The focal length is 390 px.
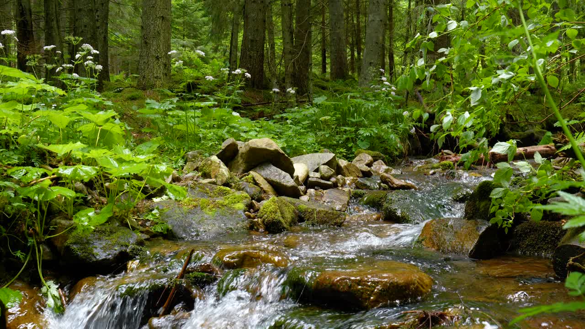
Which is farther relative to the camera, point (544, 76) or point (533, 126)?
point (533, 126)

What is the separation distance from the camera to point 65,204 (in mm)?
3549

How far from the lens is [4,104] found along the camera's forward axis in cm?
321

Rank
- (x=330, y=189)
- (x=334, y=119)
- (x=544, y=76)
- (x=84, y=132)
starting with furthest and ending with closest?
1. (x=334, y=119)
2. (x=330, y=189)
3. (x=84, y=132)
4. (x=544, y=76)

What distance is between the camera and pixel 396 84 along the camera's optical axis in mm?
2158

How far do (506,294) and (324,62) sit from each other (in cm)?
1780

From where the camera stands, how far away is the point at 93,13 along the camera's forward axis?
1039 centimetres

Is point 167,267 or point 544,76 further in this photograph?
point 167,267

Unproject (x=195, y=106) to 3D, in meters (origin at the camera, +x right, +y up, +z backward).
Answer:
(-1.50, 0.89, -6.06)

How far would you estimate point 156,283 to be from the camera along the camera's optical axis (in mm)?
2971

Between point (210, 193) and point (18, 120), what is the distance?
208cm

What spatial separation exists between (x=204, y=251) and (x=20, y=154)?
187 centimetres

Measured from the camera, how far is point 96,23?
11211mm

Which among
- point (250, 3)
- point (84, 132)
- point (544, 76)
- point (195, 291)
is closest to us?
point (544, 76)

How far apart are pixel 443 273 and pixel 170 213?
277 cm

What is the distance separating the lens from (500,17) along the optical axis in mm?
1818

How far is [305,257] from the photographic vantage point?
11.6 feet

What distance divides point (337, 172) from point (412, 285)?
13.9ft

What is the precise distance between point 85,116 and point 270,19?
39.9 feet

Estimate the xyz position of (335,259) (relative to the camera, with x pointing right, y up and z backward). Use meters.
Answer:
(0.38, -0.83, -3.46)

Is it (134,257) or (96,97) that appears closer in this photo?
(134,257)

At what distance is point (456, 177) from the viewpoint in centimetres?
660

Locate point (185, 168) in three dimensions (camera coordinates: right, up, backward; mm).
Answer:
(-1486, -54, -5484)
